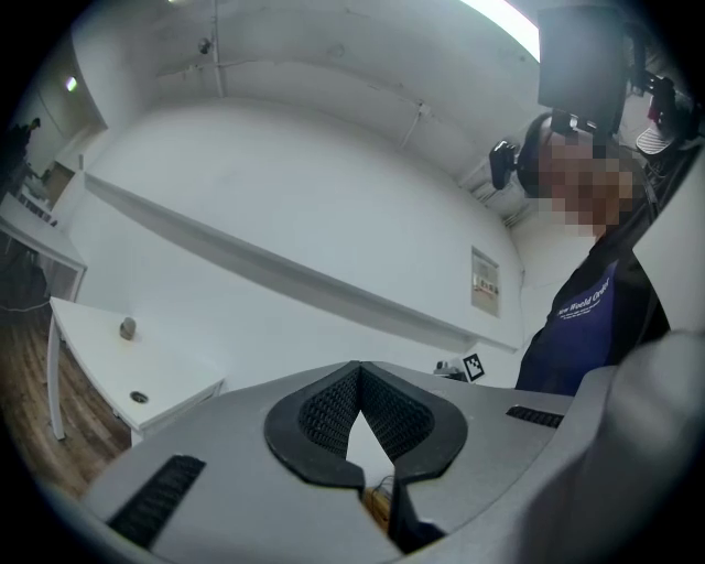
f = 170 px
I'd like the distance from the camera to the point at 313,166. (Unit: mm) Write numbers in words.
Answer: one thousand fifty-seven millimetres
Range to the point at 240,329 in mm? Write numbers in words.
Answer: eight hundred seven millimetres
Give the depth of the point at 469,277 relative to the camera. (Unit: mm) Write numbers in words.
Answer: one thousand two hundred ten millimetres
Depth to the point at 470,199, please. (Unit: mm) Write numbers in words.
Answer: one thousand five hundred ninety-five millimetres
